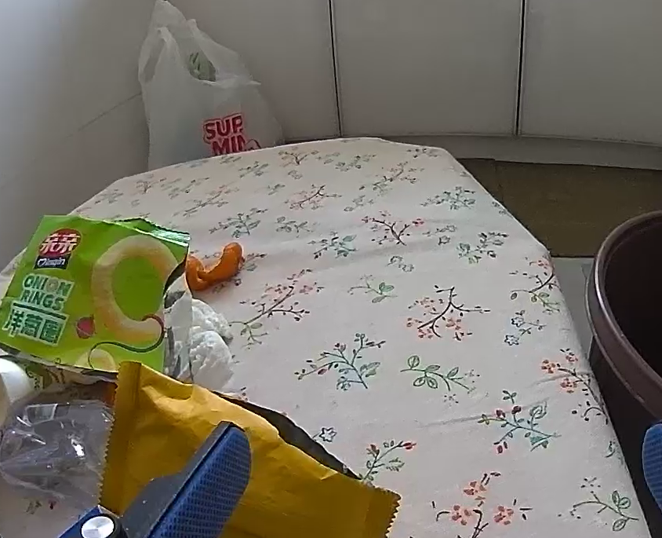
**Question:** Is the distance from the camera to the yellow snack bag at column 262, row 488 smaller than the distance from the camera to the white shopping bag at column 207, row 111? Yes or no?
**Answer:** Yes.

